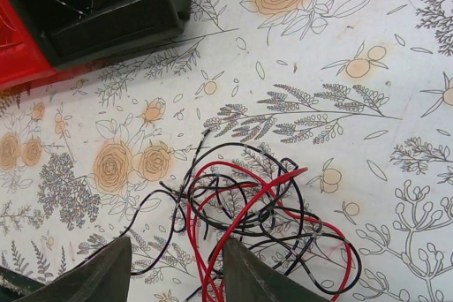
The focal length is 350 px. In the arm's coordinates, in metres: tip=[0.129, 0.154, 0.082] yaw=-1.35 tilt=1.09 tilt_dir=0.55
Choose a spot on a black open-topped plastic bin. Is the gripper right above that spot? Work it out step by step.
Black open-topped plastic bin: at (79, 25)
Spot straight below the gripper: (242, 245)
Gap right in the picture ≈ -0.099 m
Gap up in the picture ≈ 0.154 m
Picture right, in the arm's axes = (cos(yaw), sin(yaw)) = (cos(-1.35), sin(-1.35)) = (0.219, -0.976)
Picture up, in the arm's axes = (-sin(yaw), cos(yaw)) = (0.976, 0.219)
Move = gap right * picture right + gap up * picture up = -0.099 * (0.219, -0.976) + 0.154 * (0.976, 0.219) = (0.129, 0.130) m
Target = tip + move = (0.129, 0.154) + (0.129, 0.130) = (0.258, 0.284) m
Length of the move = sqrt(0.129^2 + 0.130^2) = 0.183 m
Lined up (within 0.02 m)? 0.183 >= 0.02, so no
